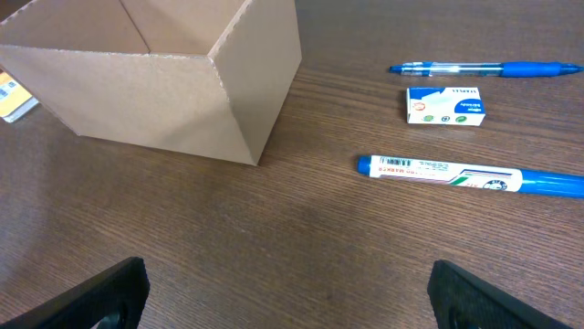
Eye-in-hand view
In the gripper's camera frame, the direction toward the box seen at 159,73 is up.
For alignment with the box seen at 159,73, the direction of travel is left.
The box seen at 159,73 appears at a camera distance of 16.9 cm.
